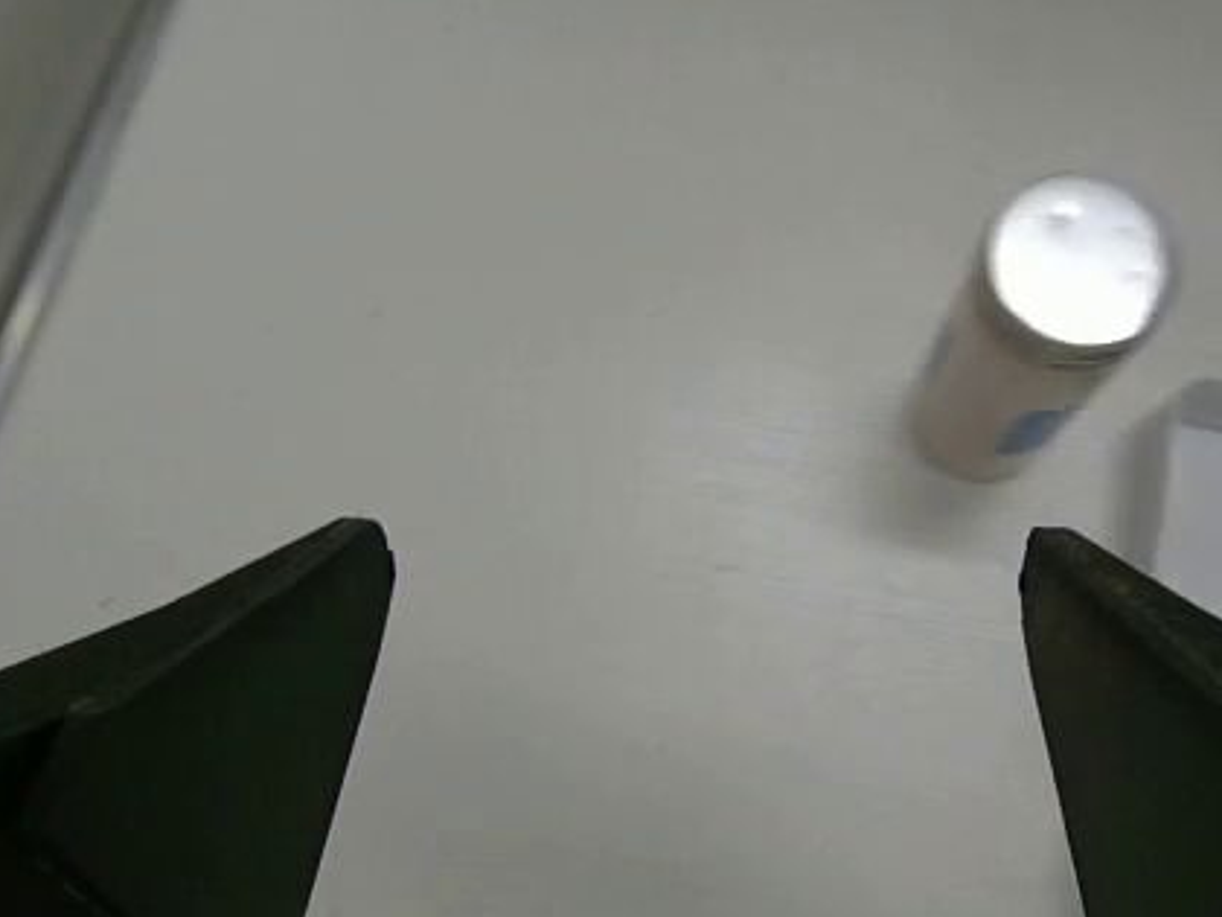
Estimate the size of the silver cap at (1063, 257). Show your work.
Physical size ~ 5.4 cm
Edges: (1011, 205), (1142, 336)
Size in pixels = sqrt((1142 - 1011)**2 + (336 - 205)**2) = 185 px
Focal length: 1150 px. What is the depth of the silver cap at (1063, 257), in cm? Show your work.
Distance from the camera = focal length * physical size / size in pixels = 1150 * 5.4 / 185 = 33.6 cm
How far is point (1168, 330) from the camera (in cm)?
48.7
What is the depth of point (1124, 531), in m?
0.462
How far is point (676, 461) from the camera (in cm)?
46.6
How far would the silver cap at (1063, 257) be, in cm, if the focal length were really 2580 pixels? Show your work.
Distance from the camera = focal length * physical size / size in pixels = 2580 * 5.4 / 185 = 75.3 cm
